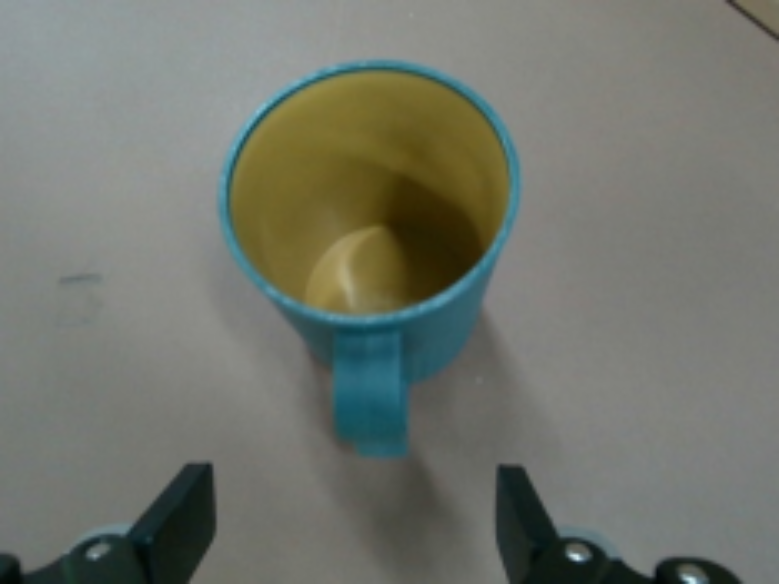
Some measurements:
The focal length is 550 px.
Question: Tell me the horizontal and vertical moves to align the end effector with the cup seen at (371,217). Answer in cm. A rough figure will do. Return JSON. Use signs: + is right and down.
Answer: {"right_cm": 0, "down_cm": -9}

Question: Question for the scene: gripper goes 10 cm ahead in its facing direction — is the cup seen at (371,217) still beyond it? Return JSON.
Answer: {"result": false}

